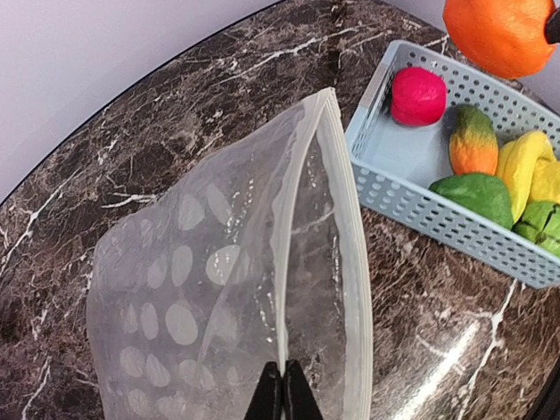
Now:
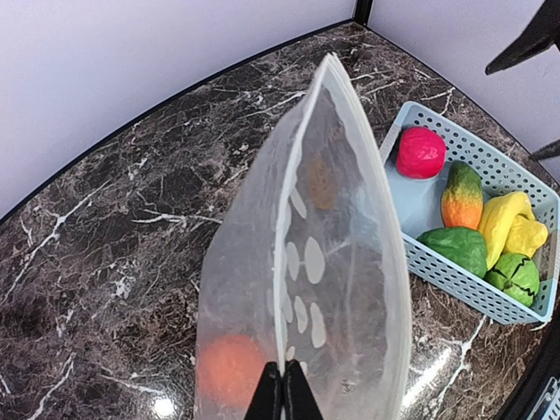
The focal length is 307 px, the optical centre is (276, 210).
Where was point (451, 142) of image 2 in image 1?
[452, 82]
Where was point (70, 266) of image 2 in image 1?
[42, 263]
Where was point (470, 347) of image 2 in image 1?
[501, 319]
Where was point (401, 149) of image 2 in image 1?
[394, 92]
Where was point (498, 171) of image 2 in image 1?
[510, 111]
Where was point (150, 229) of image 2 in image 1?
[119, 213]
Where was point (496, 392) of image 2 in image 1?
[535, 371]
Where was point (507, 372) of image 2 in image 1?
[547, 345]
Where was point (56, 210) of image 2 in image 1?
[29, 207]
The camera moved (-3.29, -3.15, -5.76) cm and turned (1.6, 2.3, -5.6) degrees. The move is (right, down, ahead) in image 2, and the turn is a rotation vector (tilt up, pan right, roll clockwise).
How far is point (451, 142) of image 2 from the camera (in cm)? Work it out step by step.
In image 1: (452, 82)
Lens distortion: too large to triangulate
Estimated depth ≈ 39.7 cm
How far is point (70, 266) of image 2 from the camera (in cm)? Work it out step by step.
In image 1: (42, 263)
Lens distortion: too large to triangulate
Estimated depth ≈ 36.0 cm
